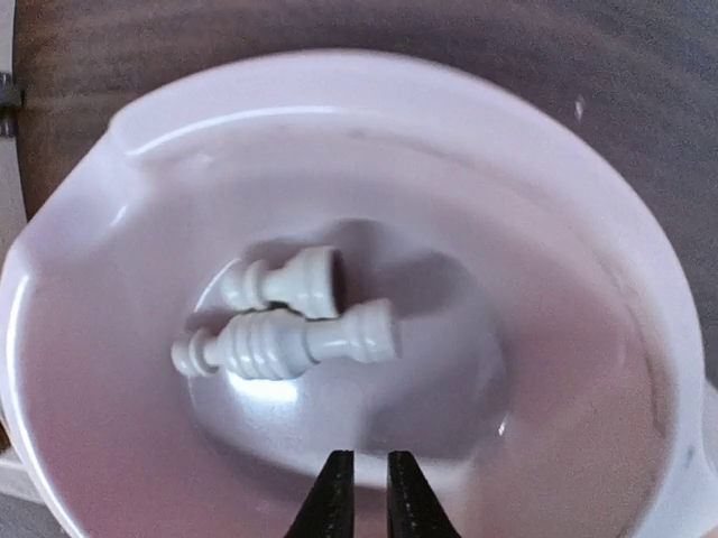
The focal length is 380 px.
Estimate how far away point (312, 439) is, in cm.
9.9
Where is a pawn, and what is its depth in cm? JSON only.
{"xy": [273, 344], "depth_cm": 8.1}
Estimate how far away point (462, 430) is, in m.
0.093
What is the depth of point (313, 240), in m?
0.088
